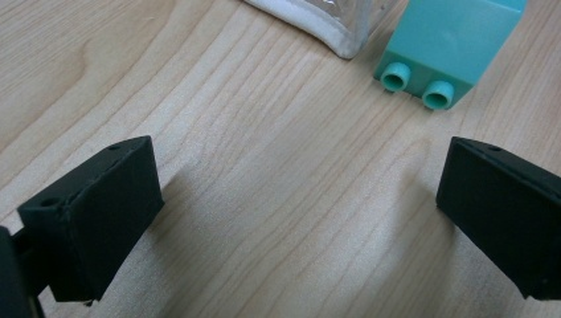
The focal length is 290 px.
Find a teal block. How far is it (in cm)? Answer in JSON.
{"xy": [449, 45], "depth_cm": 9.3}
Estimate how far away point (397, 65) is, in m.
0.101
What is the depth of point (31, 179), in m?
0.096
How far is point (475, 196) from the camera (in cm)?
7.2
